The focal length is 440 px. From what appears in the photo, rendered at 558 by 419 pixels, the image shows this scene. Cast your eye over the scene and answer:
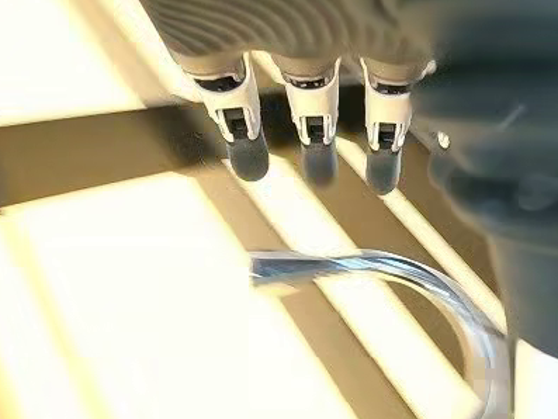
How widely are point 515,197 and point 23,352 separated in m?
0.39

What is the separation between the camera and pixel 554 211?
5.5cm

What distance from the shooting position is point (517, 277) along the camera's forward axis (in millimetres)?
65

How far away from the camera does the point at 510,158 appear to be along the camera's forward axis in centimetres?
5.8

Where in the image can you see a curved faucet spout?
[451,315]

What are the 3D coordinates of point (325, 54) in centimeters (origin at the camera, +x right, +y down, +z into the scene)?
(0.9, -2.9, 8.8)

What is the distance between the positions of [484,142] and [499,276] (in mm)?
25

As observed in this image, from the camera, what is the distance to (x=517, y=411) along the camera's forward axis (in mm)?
76

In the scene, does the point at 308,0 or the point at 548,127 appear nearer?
the point at 548,127

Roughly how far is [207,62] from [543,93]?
2.99 inches

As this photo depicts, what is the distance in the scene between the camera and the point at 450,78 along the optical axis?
0.06m

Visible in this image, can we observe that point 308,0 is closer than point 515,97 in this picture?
No

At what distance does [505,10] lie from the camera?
51 mm

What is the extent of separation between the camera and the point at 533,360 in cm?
6.9

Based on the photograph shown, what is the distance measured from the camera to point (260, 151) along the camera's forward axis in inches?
7.40

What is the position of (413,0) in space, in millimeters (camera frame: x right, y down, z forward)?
(18, -27, 59)
